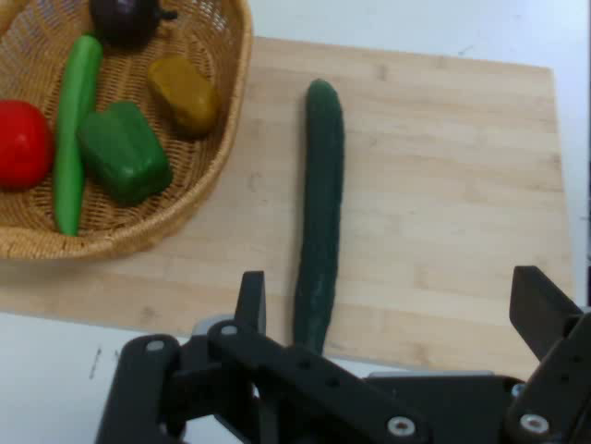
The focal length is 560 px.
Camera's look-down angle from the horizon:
62 degrees
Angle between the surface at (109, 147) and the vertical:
80 degrees
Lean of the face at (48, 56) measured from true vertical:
70 degrees
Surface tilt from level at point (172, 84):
7 degrees
